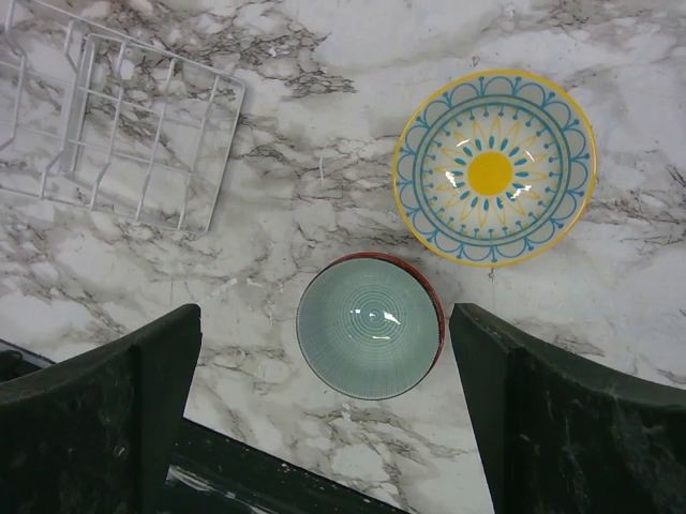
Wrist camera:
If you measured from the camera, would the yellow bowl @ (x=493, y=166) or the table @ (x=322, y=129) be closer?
The yellow bowl.
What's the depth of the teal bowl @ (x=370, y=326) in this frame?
About 371 millimetres.
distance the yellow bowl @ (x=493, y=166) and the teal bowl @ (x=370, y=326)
About 166 millimetres.
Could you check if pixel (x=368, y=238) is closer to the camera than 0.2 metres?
Nope.
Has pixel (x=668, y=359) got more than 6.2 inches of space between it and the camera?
Yep.
